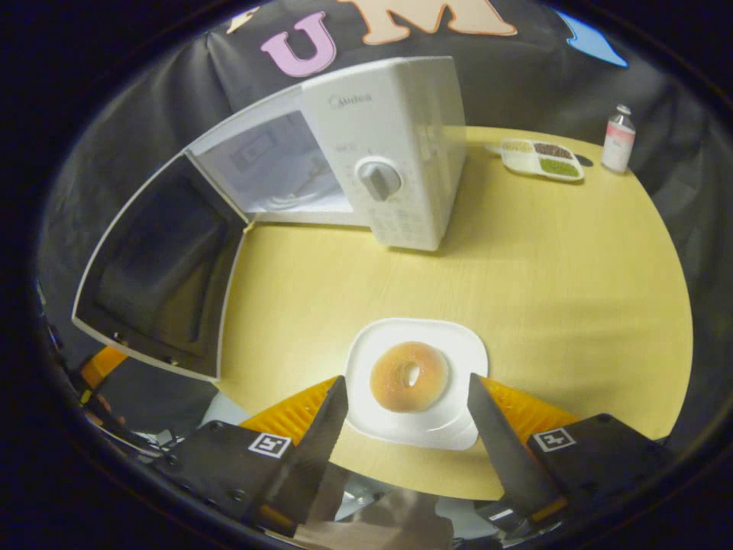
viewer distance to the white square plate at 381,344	247 millimetres
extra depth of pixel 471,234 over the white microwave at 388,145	121 millimetres
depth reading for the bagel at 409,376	205 millimetres
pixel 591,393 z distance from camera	130 millimetres
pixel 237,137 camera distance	241 millimetres
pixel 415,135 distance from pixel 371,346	228 millimetres
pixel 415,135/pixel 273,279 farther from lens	pixel 273,279
